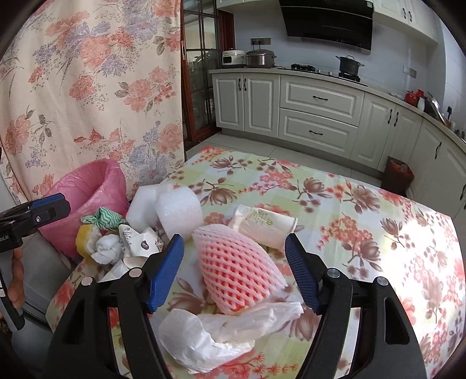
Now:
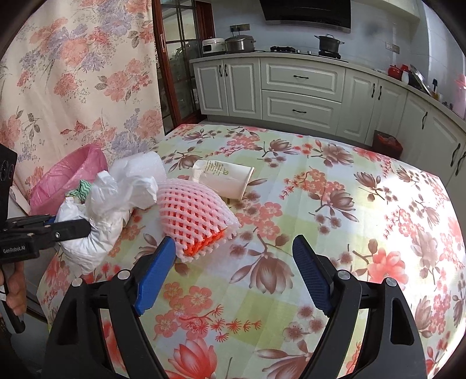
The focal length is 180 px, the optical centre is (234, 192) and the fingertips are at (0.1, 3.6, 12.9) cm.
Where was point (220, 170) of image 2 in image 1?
[264, 219]
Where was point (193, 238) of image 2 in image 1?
[243, 299]
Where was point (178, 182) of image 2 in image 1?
[222, 233]
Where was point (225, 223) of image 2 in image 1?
[275, 286]
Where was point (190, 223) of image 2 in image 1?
[240, 285]
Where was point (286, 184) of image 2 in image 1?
[322, 233]
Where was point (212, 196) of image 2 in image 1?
[262, 256]
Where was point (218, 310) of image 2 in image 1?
[260, 357]
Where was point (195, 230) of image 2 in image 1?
[245, 293]
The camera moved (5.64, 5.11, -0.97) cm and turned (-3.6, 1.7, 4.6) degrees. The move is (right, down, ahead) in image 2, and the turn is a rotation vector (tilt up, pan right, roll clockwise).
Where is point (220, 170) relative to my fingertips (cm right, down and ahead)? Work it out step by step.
Same point in image 1: (264, 219)
Lens distortion: small
Without the rotation = (264, 219) rotated by (3.6, -1.7, -4.6) degrees = (260, 205)
Shift in x = 260 - 220 = 40 px
Pixels from centre = 260 - 234 = 26 px
Depth = (focal length * move right - pixels from centre * move ahead) / shift = (180 * 5.64 - 26 * (-0.97)) / 40 = (1015.2 - (-25.22)) / 40 = 1040.42 / 40 = 26.0 cm
Right of the camera = (x - centre x) * depth / focal length = (220 - 234) * 26.0 / 180 = -2.0 cm
Down from the camera = (y - centre y) * depth / focal length = (170 - 192) * 26.0 / 180 = -3.2 cm
From the fingertips = (right, down, depth) - fingertips = (-2.0, -3.2, 26.0) - (0.1, 3.6, 12.9) = (-2.1, -6.8, 13.1) cm
If I closed now, would that point be between the fingertips? no
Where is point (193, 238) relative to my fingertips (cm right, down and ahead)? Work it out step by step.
Same point in image 1: (243, 299)
Lens distortion: too large to triangulate
Estimated depth ≈ 17.6 cm
Right of the camera = (x - centre x) * depth / focal length = (193 - 234) * 17.6 / 180 = -4.0 cm
Down from the camera = (y - centre y) * depth / focal length = (238 - 192) * 17.6 / 180 = 4.5 cm
From the fingertips = (right, down, depth) - fingertips = (-4.0, 4.5, 17.6) - (0.1, 3.6, 12.9) = (-4.1, 0.9, 4.7) cm
If I closed now, would that point be between the fingertips? no
